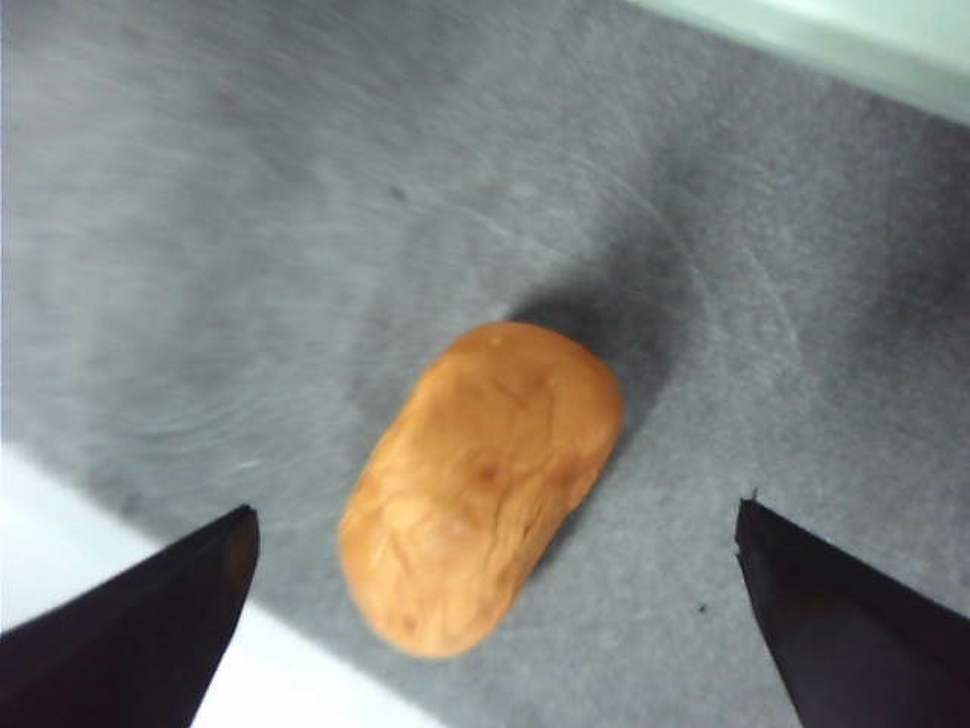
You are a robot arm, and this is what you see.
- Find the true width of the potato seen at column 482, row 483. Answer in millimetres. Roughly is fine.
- 47 mm.
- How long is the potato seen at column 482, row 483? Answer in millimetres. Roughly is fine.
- 87 mm.
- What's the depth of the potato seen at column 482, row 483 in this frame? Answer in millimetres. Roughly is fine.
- 152 mm.
